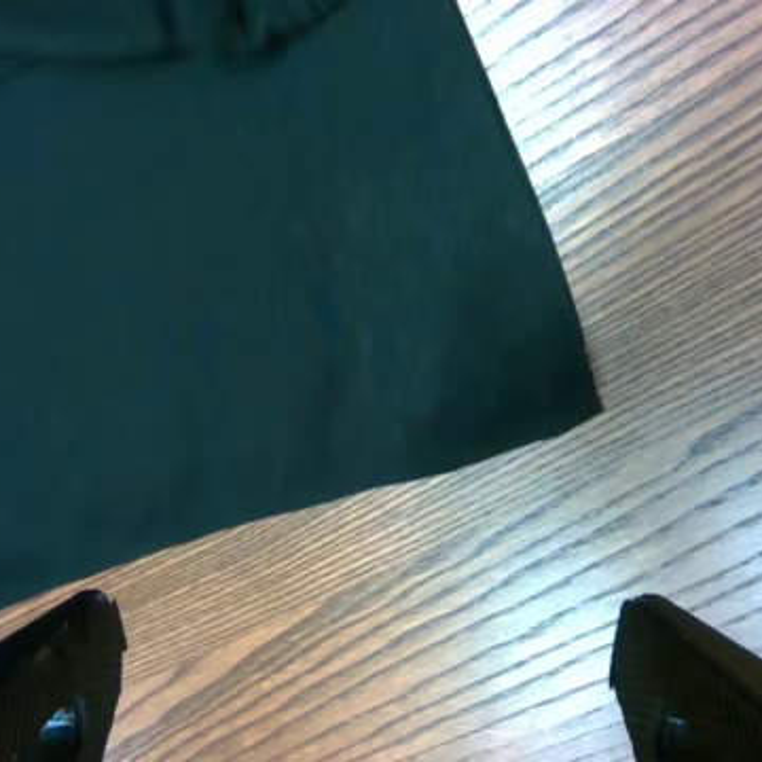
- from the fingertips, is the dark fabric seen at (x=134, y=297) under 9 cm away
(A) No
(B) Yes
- A
